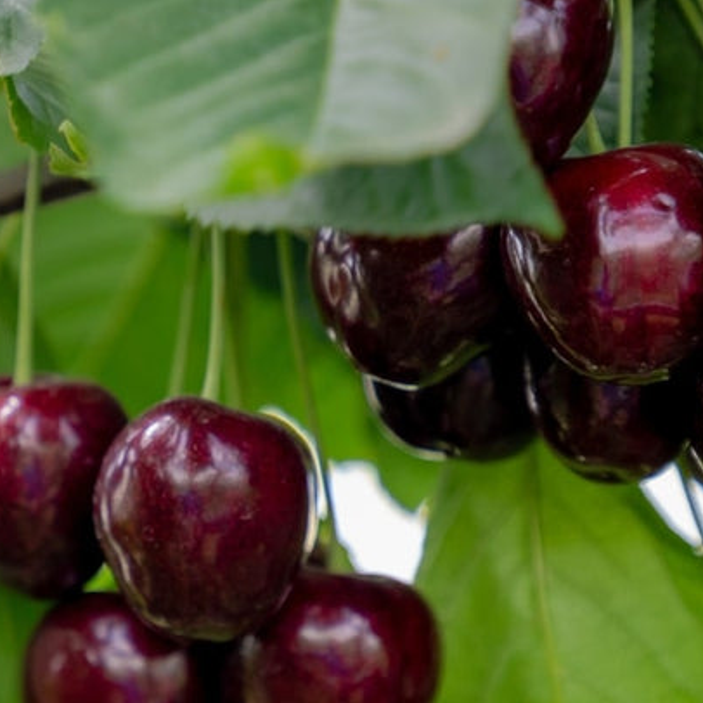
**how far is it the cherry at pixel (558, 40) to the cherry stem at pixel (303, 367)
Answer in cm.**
Estimated: 9.2 cm.

